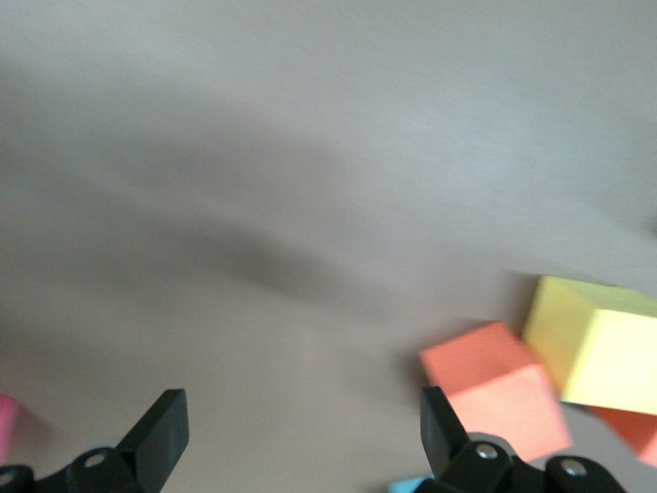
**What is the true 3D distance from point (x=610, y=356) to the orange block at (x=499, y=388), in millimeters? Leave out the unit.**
65

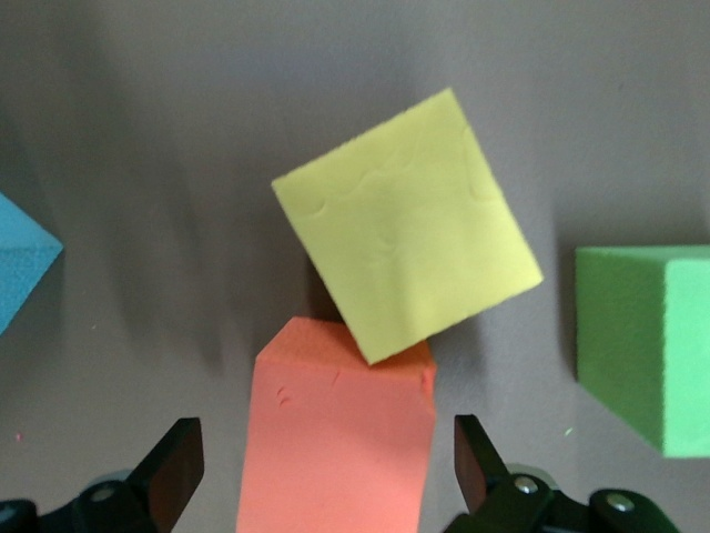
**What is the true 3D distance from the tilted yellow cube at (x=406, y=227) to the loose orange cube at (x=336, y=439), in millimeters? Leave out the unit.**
67

